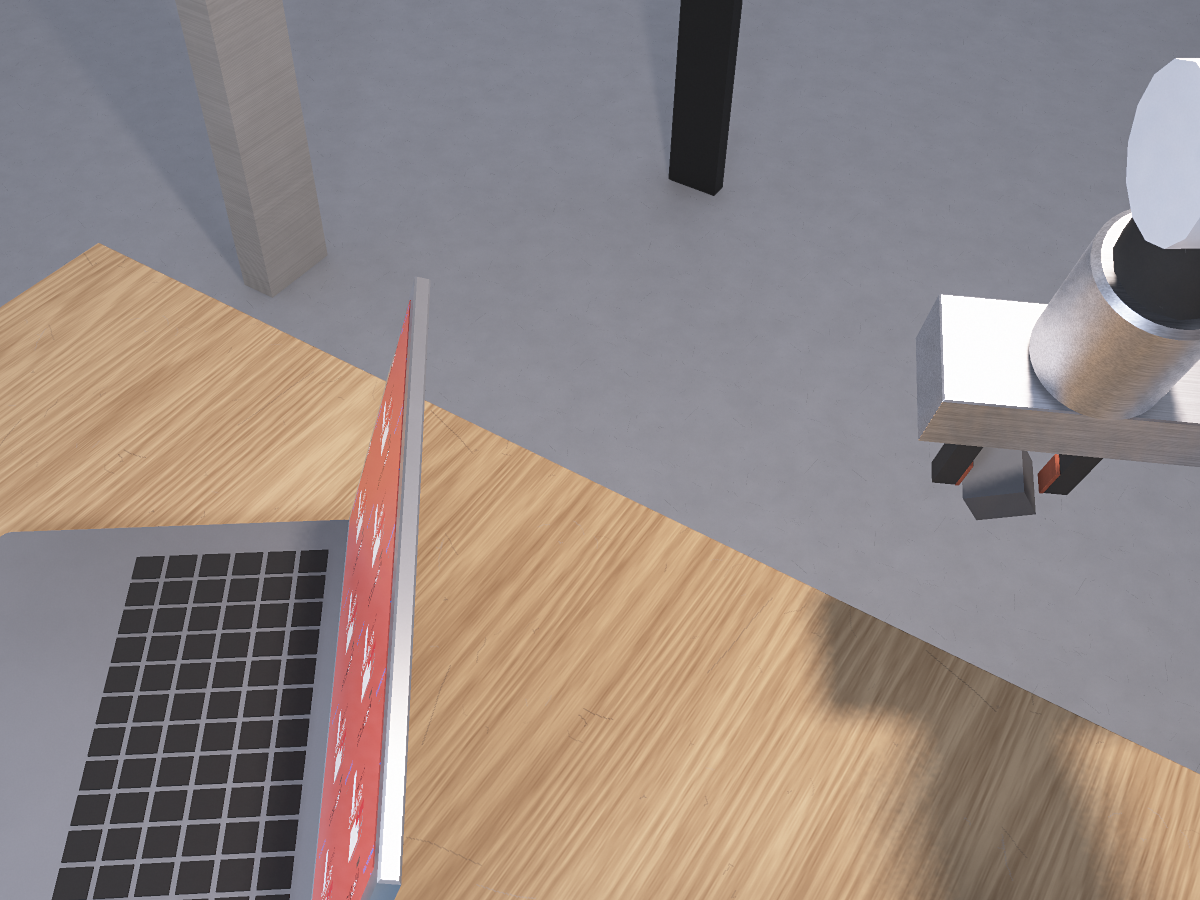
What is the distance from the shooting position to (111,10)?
3.069 meters

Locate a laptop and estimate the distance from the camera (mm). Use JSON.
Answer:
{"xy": [218, 692], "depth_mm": 657}

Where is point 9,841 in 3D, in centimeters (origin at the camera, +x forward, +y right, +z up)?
(59.8, -28.8, -19.1)

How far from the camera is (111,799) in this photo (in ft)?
2.015

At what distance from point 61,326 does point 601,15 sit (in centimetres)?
246.9

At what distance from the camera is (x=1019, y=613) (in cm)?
184.1

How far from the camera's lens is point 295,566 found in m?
0.717

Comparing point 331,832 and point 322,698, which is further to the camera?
point 322,698

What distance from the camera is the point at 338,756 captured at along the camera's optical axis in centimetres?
56.9

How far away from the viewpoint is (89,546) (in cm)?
72.5

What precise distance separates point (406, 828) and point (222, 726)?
0.113 m

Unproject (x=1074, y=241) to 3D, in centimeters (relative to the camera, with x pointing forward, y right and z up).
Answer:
(248.1, 95.8, 42.1)

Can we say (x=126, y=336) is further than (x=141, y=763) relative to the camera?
Yes

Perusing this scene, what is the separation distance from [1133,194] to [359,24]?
9.452 feet

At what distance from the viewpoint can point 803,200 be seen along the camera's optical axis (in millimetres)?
2562

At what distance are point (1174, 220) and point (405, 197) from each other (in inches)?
88.77

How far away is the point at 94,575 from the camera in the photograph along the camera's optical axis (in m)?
0.710
